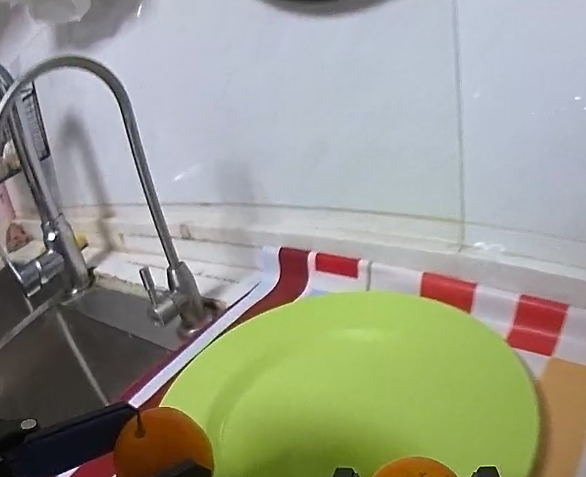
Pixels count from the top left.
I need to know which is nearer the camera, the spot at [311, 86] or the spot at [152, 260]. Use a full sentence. When the spot at [311, 86] and the spot at [152, 260] are compared by distance to the camera, the closer is the spot at [311, 86].
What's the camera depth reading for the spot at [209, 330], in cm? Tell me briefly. The spot at [209, 330] is at a depth of 36.8 centimeters.
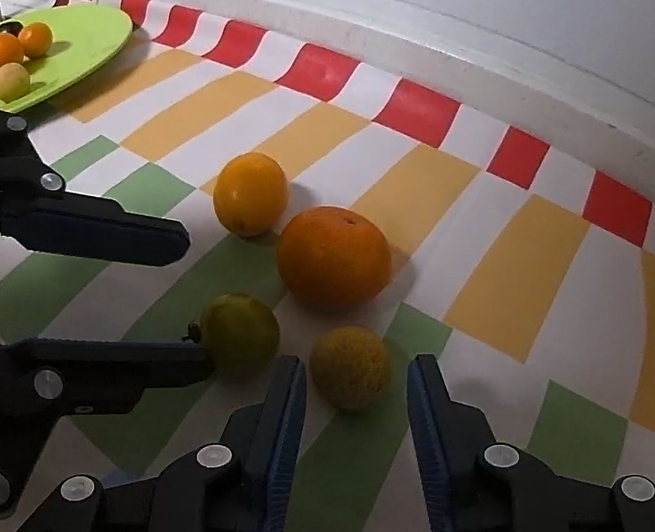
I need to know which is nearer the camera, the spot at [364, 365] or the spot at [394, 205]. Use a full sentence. When the spot at [364, 365] and the spot at [394, 205] are compared by distance to the camera, the closer is the spot at [364, 365].
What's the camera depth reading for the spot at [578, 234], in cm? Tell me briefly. The spot at [578, 234] is at a depth of 21.8 centimeters.
